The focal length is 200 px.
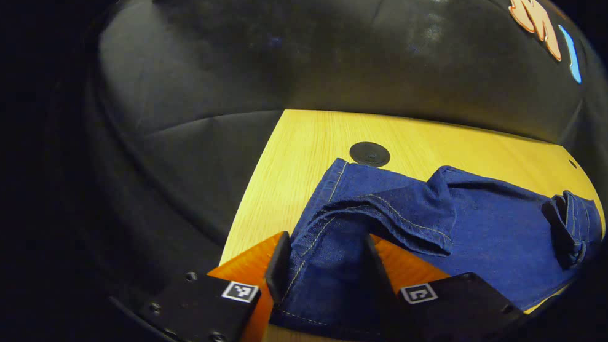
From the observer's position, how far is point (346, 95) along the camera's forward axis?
0.302 m

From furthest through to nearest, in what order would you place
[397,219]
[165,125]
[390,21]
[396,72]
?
[165,125] > [396,72] > [390,21] > [397,219]

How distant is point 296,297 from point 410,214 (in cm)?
11.4

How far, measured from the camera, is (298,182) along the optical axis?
21.2 cm

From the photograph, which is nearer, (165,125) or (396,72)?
(396,72)

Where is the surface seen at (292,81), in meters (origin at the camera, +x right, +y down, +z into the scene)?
(-0.023, -0.162, 0.287)

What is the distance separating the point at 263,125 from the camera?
0.345 metres

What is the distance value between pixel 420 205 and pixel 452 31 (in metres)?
0.302

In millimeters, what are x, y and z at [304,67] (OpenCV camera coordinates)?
(-5, -179, 265)

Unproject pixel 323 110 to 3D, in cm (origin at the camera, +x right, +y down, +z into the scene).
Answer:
(3.2, -12.2, 33.3)

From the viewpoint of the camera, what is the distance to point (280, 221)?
17.4 centimetres

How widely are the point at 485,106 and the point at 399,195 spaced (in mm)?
337

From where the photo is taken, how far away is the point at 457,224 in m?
0.140

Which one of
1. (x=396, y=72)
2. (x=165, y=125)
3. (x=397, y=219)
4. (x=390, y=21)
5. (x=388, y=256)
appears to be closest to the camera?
(x=388, y=256)

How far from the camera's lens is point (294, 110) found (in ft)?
1.149

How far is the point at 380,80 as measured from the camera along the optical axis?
267 mm

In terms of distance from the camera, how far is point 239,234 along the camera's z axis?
0.530ft

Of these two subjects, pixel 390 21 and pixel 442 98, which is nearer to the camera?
pixel 390 21

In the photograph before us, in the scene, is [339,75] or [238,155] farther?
[238,155]

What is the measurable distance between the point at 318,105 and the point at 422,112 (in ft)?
0.646

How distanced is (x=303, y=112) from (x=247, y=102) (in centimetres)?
10.4

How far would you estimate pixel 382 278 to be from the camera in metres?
0.078

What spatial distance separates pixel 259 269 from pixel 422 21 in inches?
14.36
